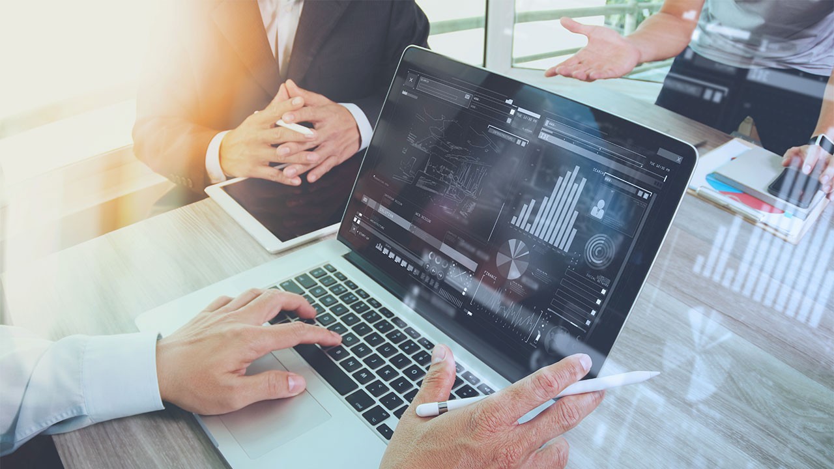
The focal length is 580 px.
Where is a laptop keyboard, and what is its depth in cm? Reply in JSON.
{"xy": [368, 349], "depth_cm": 48.8}
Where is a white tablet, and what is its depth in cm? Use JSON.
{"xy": [287, 206], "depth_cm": 68.4}
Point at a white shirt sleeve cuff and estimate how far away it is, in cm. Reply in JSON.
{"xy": [120, 376], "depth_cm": 44.1}
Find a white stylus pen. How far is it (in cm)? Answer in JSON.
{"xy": [567, 391], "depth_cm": 37.7}
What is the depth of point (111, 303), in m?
0.54
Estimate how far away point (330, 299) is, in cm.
53.9
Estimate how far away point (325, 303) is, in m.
0.54
